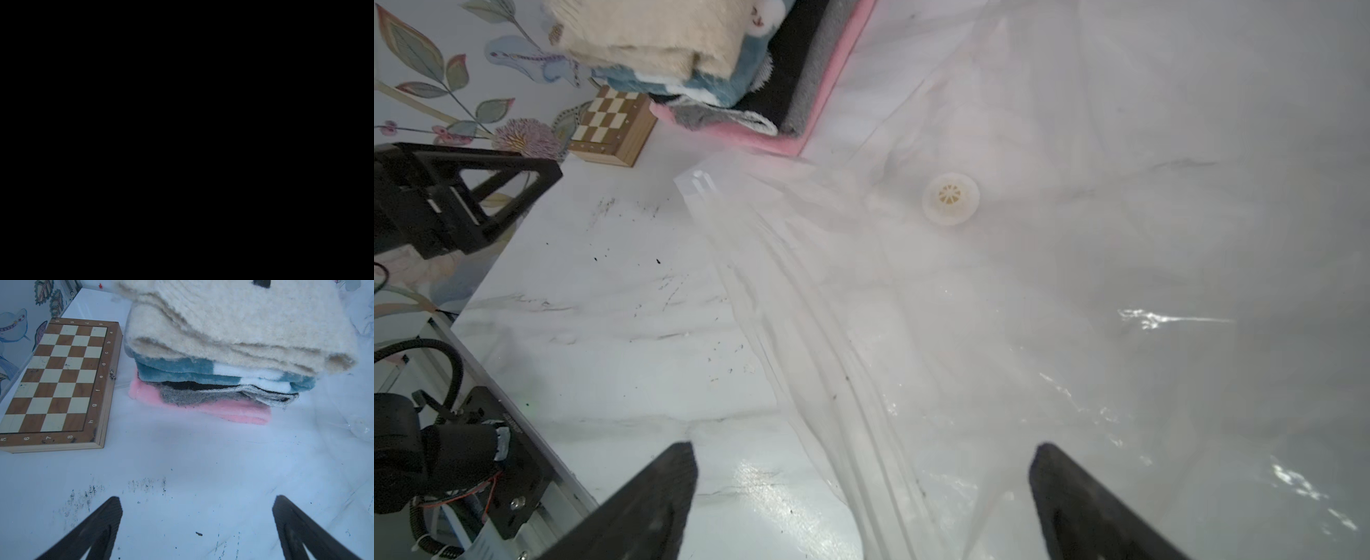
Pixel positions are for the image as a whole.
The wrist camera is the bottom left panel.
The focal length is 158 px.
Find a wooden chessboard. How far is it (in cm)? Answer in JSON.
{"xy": [56, 381], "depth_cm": 24.4}
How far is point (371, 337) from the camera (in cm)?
47.1
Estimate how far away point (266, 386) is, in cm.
18.7
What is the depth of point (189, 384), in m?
0.205
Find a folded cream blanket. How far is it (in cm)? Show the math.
Location: (243, 328)
Edges: (126, 328), (351, 328)
Size in pixels = 351 − 126 = 225 px
True size ≈ 20.5 cm
Depth = focal length × true size ÷ size in pixels = 158 × 20.5 ÷ 225 = 14.4 cm
